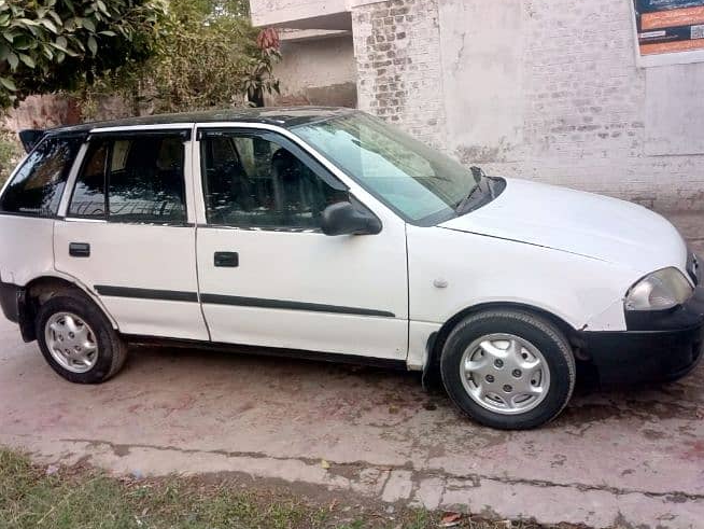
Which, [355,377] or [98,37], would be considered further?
[355,377]

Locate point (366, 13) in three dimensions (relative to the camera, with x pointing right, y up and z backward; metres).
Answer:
(0.19, 3.29, -9.69)

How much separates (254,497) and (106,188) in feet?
7.74

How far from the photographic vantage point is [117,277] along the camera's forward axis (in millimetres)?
4710

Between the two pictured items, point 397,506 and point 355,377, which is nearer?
point 397,506

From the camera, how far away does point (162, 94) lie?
1117cm

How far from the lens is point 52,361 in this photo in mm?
5149

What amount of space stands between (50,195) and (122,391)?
4.72 ft

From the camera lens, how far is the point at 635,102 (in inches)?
340

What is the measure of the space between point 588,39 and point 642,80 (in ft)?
2.54

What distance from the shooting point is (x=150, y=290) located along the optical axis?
465 cm

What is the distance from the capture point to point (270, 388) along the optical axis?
15.9ft

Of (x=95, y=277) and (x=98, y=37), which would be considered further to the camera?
(x=95, y=277)

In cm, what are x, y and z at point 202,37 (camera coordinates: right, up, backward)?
(-229, 348, -1123)

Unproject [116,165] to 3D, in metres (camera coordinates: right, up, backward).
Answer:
(-1.55, 0.65, -4.80)

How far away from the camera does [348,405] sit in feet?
14.8

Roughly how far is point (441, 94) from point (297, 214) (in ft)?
18.9

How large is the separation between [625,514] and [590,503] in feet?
0.51

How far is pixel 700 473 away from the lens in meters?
3.44

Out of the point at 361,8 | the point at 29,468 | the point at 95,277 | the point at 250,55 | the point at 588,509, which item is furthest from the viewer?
the point at 250,55

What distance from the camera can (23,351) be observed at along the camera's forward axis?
6.03 meters

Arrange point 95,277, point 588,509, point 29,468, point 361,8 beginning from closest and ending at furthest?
point 588,509, point 29,468, point 95,277, point 361,8

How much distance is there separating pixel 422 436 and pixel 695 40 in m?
6.39
